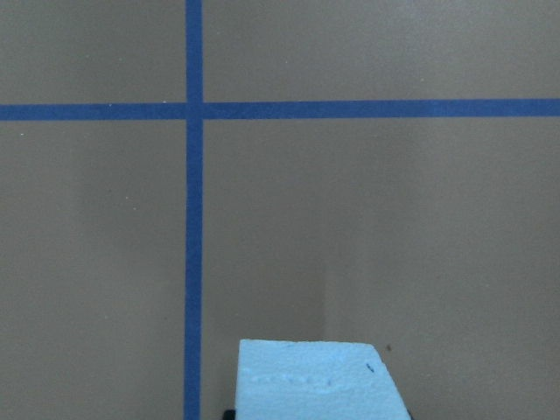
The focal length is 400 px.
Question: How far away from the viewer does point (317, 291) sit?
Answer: Relative to the camera, point (317, 291) sits at a depth of 23.3 cm.

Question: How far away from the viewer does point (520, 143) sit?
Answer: Relative to the camera, point (520, 143) sits at a depth of 22.3 cm.

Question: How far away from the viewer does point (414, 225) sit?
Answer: Relative to the camera, point (414, 225) sits at a depth of 22.8 cm.

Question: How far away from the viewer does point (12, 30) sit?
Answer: Relative to the camera, point (12, 30) sits at a depth of 25.0 cm.

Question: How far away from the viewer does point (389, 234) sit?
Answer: Relative to the camera, point (389, 234) sits at a depth of 22.9 cm.

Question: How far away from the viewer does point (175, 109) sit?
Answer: Relative to the camera, point (175, 109) sits at a depth of 24.0 cm.

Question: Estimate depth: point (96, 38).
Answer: Point (96, 38) appears at a camera distance of 24.5 cm.

